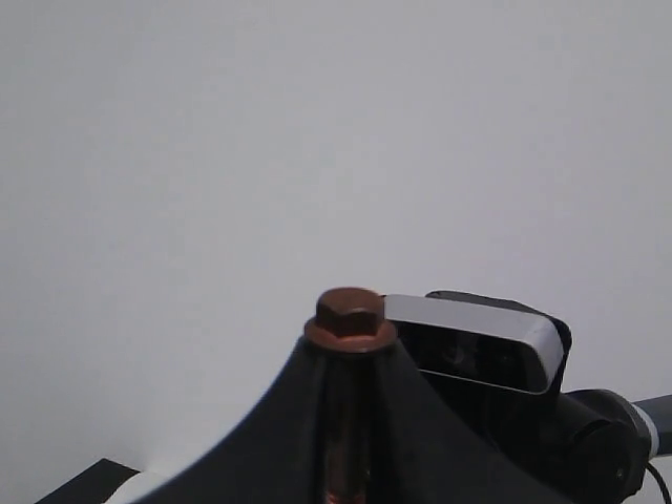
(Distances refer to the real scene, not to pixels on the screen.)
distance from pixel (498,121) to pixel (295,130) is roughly 24.0cm
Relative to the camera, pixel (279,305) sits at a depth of 69.6cm.
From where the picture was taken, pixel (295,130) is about 64.3cm away.
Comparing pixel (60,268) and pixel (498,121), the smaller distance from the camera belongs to pixel (498,121).
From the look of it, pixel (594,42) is 55.2cm from the camera.
